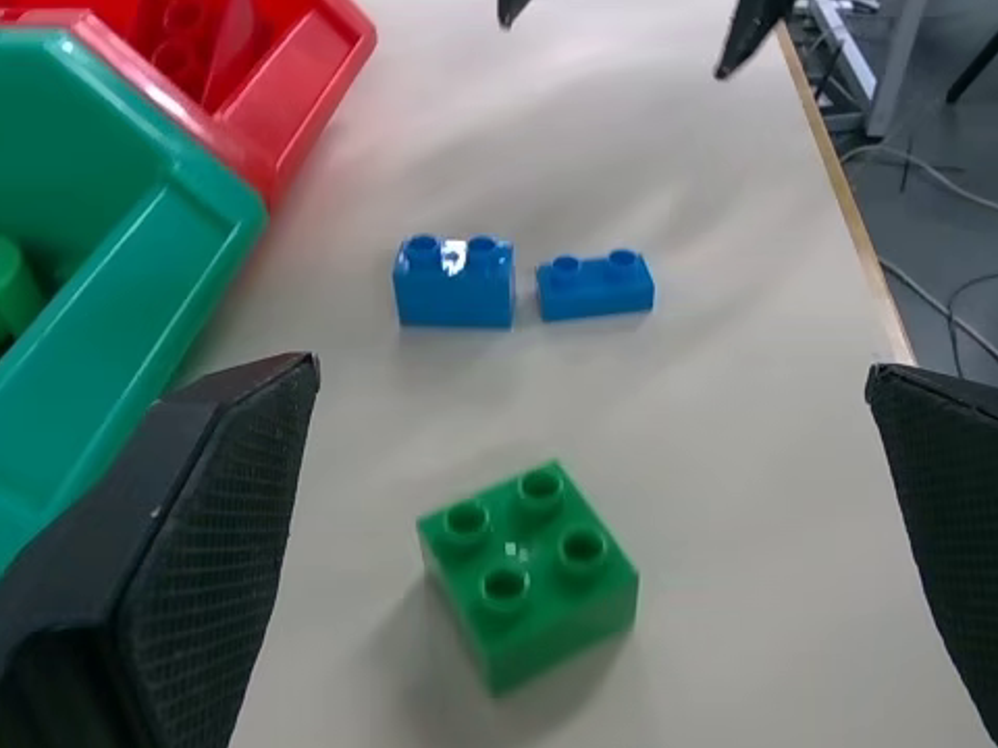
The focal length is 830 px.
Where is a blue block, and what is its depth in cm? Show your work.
Position in the image: (450, 281)
Endpoints: (394, 281), (514, 281)
Size in pixels = 514 - 394 = 120 px
Actual size: about 3.4 cm
Distance from the camera = focal length * actual size / size in pixels = 830 * 3.4 / 120 = 23.5 cm
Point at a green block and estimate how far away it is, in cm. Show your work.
Position in the image: (533, 576)
Endpoints: (490, 489), (573, 652)
Size in pixels = sqrt((573 - 490)^2 + (652 - 489)^2) = 183 px
Actual size: about 3.6 cm
Distance from the camera = focal length * actual size / size in pixels = 830 * 3.6 / 183 = 16.3 cm
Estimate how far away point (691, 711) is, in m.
0.157
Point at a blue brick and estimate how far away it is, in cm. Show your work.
Position in the image: (608, 285)
Endpoints: (540, 290), (651, 278)
Size in pixels = sqrt((651 - 540)^2 + (290 - 278)^2) = 112 px
Actual size: about 3.2 cm
Distance from the camera = focal length * actual size / size in pixels = 830 * 3.2 / 112 = 23.7 cm
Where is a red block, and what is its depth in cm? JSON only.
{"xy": [215, 15], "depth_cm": 28.6}
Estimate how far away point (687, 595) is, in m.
0.175
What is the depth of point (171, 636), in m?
0.062
